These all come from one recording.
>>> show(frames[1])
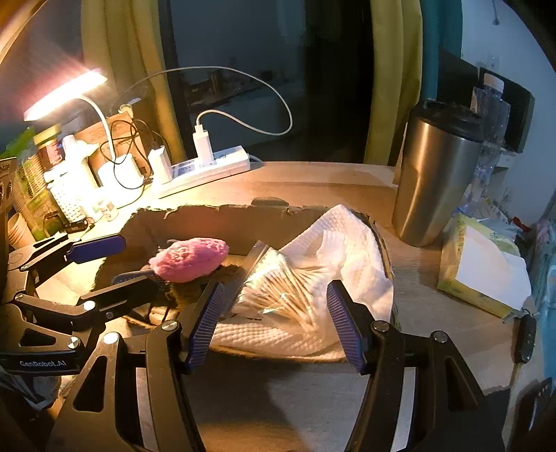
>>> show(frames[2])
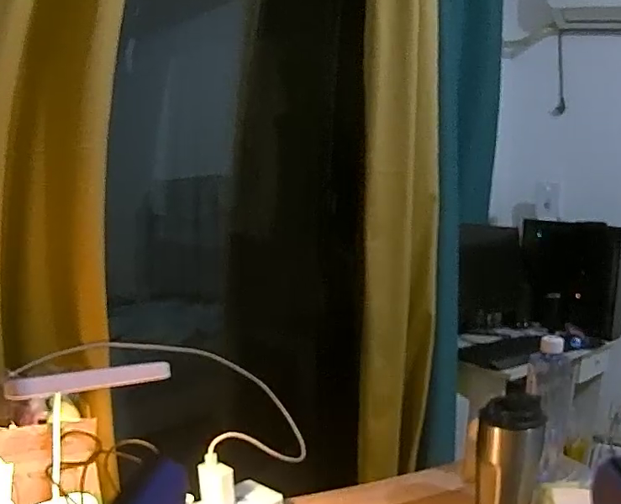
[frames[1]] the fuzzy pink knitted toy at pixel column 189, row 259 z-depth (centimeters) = 16.5
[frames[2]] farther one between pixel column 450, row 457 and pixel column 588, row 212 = pixel column 588, row 212
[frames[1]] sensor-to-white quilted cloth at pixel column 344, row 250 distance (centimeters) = 17.1
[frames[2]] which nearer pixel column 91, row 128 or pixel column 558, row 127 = pixel column 91, row 128
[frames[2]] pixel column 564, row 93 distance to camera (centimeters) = 209.0
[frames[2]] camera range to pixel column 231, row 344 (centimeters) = 121.3
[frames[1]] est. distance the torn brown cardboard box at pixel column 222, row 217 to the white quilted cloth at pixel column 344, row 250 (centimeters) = 12.0
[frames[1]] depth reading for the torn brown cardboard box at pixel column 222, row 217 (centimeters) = 21.1
